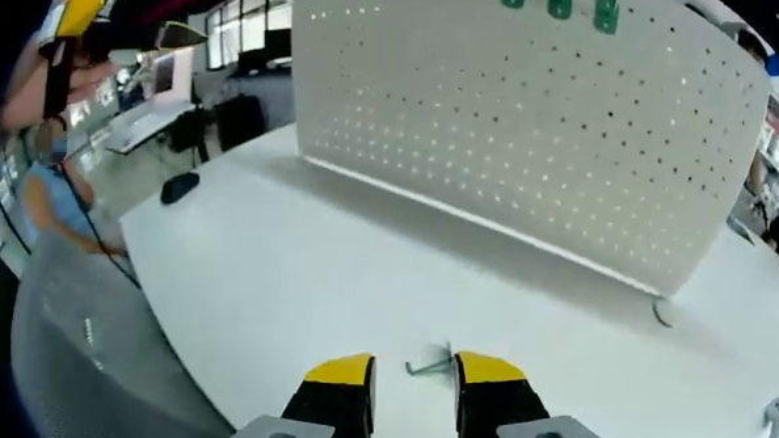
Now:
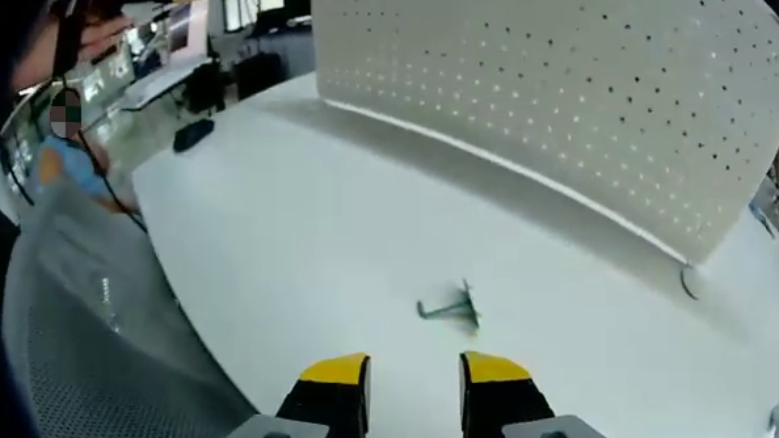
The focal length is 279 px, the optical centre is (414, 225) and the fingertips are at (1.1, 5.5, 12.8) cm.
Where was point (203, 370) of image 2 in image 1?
[203, 419]
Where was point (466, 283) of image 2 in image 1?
[447, 343]
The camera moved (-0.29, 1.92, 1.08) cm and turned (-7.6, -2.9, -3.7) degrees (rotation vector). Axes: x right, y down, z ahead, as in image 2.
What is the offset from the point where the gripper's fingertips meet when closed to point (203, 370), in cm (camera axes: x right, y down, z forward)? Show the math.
Same point in image 1: (203, 419)
Lens distortion: too large to triangulate
Estimated depth: about 15.2 cm
Right of the camera: about -16.9 cm
Down from the camera: about 11.6 cm
From the fingertips = (right, down, depth) - fingertips = (-16.9, 11.6, 15.2) - (1.1, 5.5, 12.8) = (-18.0, 6.1, 2.4) cm
Is that point where the fingertips would close? no
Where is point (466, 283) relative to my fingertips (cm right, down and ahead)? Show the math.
Same point in image 1: (447, 343)
Lens distortion: too large to triangulate
Estimated depth: about 21.6 cm
Right of the camera: about 4.1 cm
Down from the camera: about 4.7 cm
From the fingertips = (right, down, depth) - fingertips = (4.1, 4.7, 21.6) - (1.1, 5.5, 12.8) = (3.0, -0.8, 8.8) cm
Is that point where the fingertips would close? no
